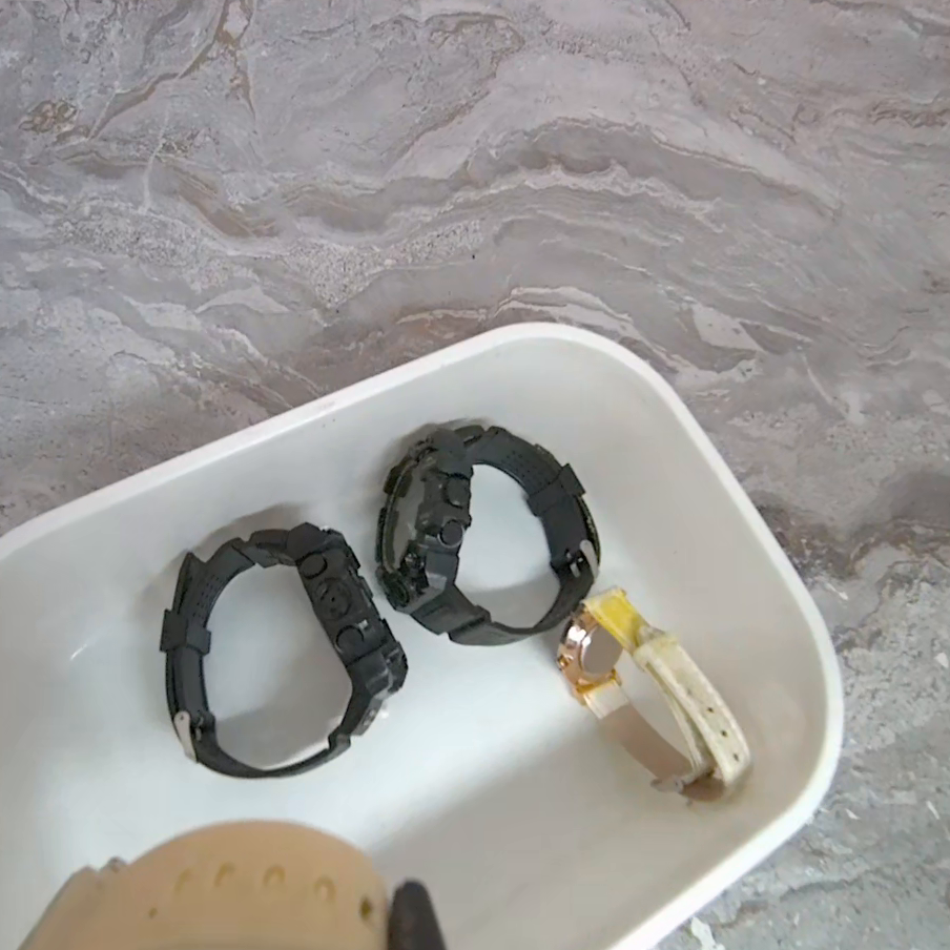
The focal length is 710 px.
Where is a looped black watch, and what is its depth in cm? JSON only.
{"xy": [311, 546], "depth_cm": 21.3}
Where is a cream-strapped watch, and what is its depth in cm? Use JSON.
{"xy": [605, 634], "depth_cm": 24.2}
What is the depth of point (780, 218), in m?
0.358
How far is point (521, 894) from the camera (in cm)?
22.5
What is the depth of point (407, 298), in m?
0.306
